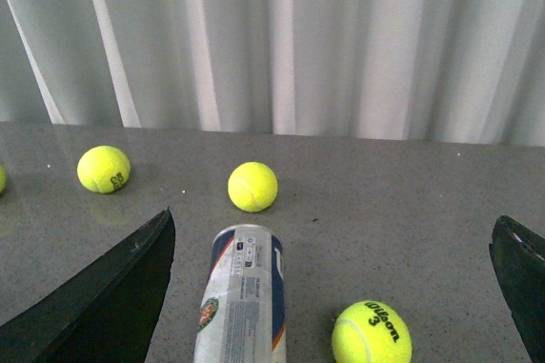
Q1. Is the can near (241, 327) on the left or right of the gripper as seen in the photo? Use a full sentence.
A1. For alignment with the can near (241, 327), the direction of travel is left.

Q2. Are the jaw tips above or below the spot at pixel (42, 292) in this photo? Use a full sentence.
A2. The jaw tips appear above the spot at pixel (42, 292) in the photo.

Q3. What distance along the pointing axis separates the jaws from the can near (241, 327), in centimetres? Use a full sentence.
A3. Moving straight along its axis, the tool tip reaches the level of the can near (241, 327) after 11.1 cm.

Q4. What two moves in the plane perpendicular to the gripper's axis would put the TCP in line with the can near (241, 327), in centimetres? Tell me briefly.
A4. The gripper should go 5.2 cm left and 21.4 cm down.

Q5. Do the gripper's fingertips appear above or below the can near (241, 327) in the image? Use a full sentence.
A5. In the image, the gripper's fingertips are above the can near (241, 327).

